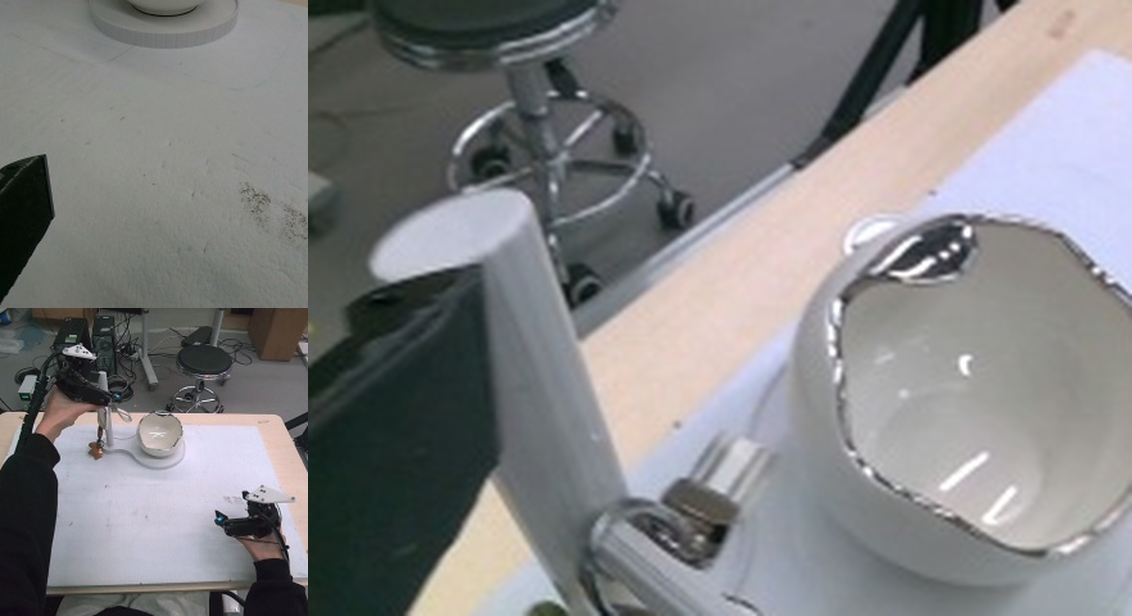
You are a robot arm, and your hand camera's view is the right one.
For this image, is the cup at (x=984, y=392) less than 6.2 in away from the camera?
No.
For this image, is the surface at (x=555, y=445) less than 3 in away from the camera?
No.
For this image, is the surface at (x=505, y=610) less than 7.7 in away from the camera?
No.
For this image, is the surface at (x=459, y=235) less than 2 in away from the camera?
No.
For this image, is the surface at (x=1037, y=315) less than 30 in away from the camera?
Yes.
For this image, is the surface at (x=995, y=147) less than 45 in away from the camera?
Yes.
